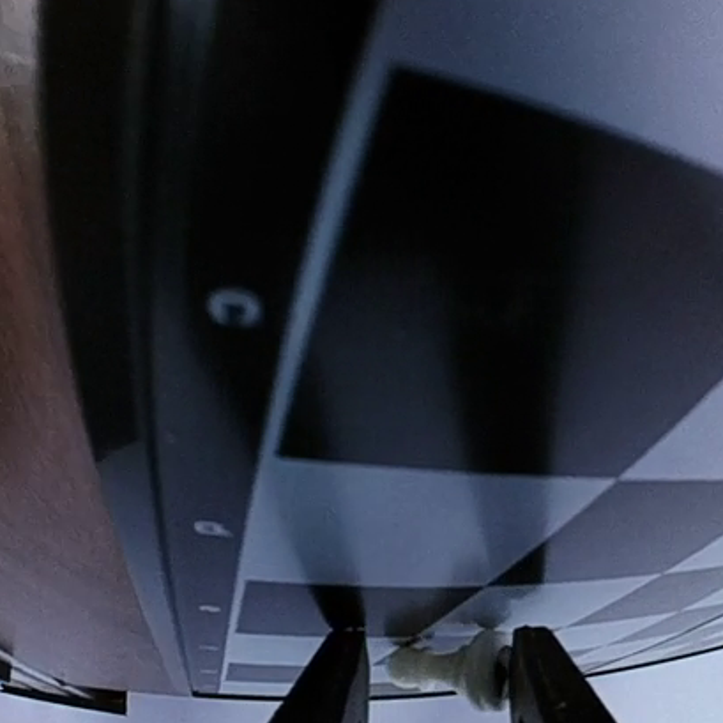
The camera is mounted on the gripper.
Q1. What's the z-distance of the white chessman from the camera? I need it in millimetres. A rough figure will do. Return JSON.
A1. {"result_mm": 91}

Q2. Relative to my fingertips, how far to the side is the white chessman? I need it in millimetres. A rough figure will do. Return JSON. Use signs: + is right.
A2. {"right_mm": 6}

